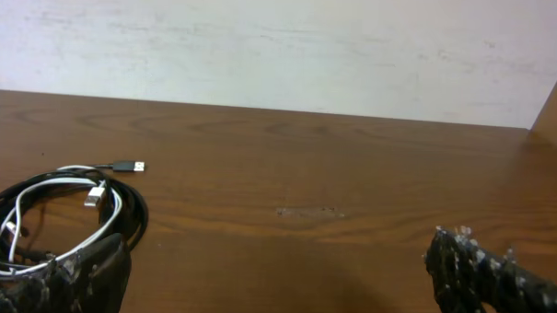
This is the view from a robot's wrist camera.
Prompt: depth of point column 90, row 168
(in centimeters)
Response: 37.3 cm

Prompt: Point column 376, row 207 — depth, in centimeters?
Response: 38.4 cm

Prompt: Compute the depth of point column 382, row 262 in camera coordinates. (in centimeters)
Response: 31.0 cm

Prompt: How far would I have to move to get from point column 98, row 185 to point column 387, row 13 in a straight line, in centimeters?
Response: 53.3 cm

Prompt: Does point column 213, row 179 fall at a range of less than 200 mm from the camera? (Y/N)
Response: N

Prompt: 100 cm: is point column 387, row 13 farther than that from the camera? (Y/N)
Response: N

